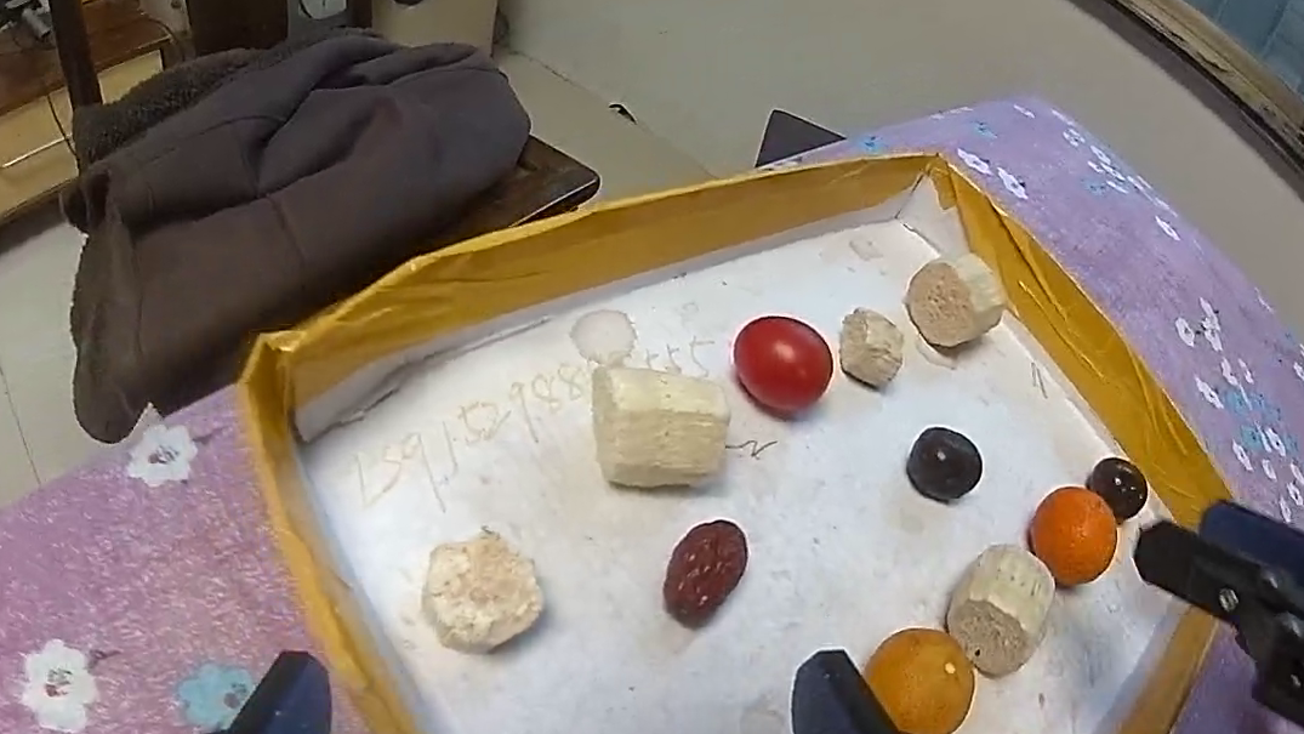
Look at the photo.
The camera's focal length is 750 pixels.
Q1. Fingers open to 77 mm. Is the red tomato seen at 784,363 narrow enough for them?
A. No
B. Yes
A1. B.

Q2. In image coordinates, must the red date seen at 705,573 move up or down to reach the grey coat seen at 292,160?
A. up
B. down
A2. A.

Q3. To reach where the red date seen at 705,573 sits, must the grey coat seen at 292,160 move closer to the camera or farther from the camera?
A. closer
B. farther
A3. A.

